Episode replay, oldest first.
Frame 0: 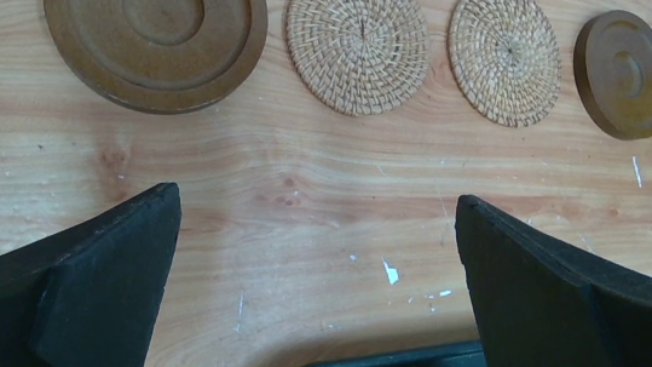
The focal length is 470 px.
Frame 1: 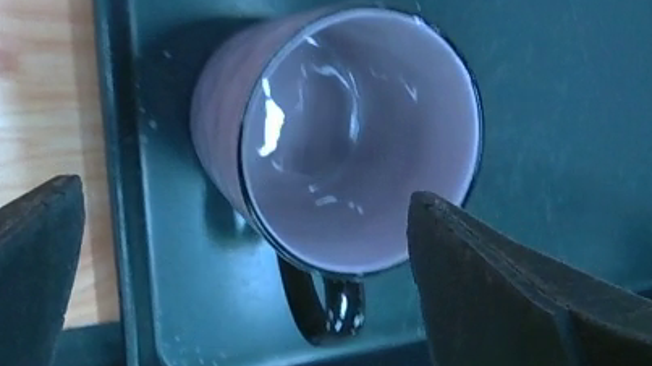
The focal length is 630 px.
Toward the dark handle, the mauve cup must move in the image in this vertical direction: down.
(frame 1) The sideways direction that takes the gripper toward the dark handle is right.
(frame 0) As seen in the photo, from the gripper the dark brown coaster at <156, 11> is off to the left.
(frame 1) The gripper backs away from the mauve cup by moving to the left.
